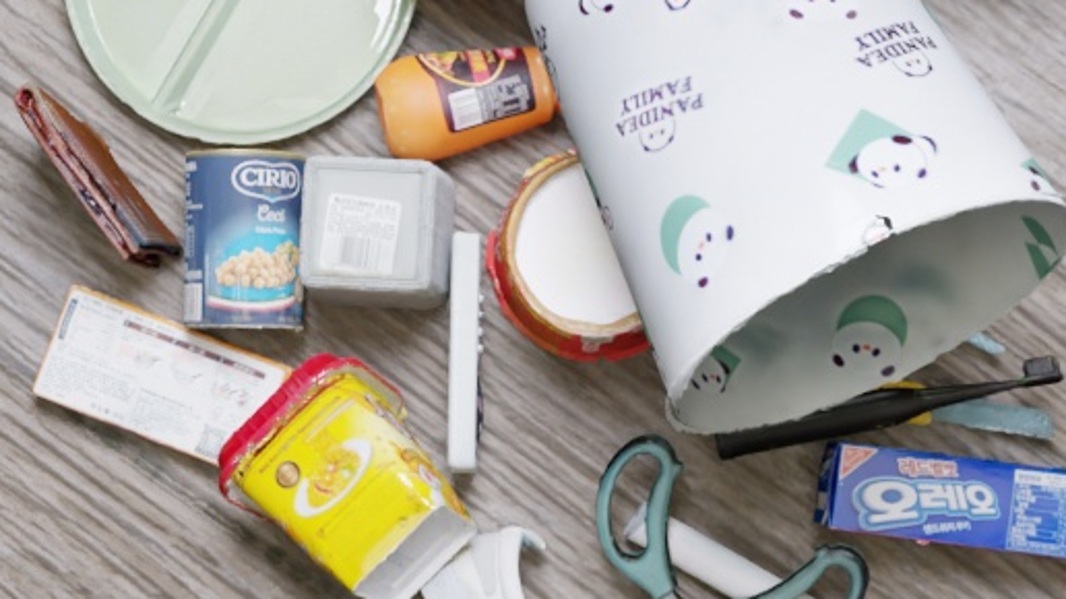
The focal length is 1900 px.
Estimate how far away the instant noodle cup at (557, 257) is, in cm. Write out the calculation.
Endpoints: (540, 161), (615, 361)
Physical size ≈ 13.0 cm
Size in pixels = √((615 - 540)² + (361 - 161)²) = 214 px
Distance = focal length × physical size / size in pixels = 1900 × 13.0 / 214 = 115.4 cm
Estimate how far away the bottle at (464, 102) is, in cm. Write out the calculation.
Endpoints: (380, 116), (551, 79)
Physical size ≈ 10.9 cm
Size in pixels = √((551 - 380)² + (116 - 79)²) = 175 px
Distance = focal length × physical size / size in pixels = 1900 × 10.9 / 175 = 118.3 cm
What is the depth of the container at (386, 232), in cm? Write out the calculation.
Endpoints: (301, 232), (453, 232)
Physical size ≈ 9.3 cm
Size in pixels = 453 - 301 = 152 px
Distance = focal length × physical size / size in pixels = 1900 × 9.3 / 152 = 116.2 cm
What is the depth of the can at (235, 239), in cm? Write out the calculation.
Endpoints: (242, 150), (242, 328)
Physical size ≈ 11.1 cm
Size in pixels = 328 - 150 = 178 px
Distance = focal length × physical size / size in pixels = 1900 × 11.1 / 178 = 118.5 cm
